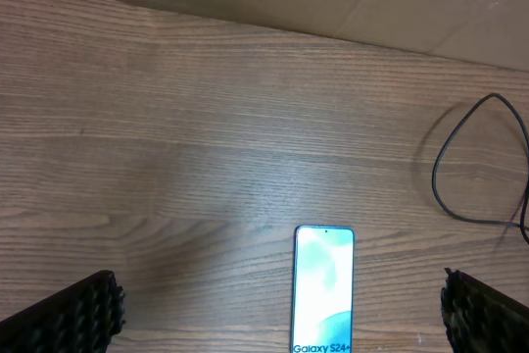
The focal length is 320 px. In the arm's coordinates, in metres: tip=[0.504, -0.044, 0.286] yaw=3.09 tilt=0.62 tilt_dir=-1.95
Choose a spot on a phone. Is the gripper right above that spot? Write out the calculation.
Phone: at (325, 243)
Going straight down, the gripper lands at: (217, 235)
Gap right in the image ≈ 0.131 m
Gap up in the image ≈ -0.010 m
Image right, in the arm's axes = (cos(yaw), sin(yaw)) = (cos(3.09), sin(3.09)) = (-0.999, 0.052)
Image up, in the arm's axes = (-sin(yaw), cos(yaw)) = (-0.052, -0.999)
Move = gap right × image right + gap up × image up = 0.131 × (-0.999, 0.052) + (-0.010) × (-0.052, -0.999) = (-0.130, 0.017) m
New position = tip + move = (0.504, -0.044) + (-0.130, 0.017) = (0.374, -0.027) m
Length of the move = √((-0.130)² + 0.017²) = 0.131 m
Lined up (within 0.02 m)? 0.131 ≥ 0.02, so no
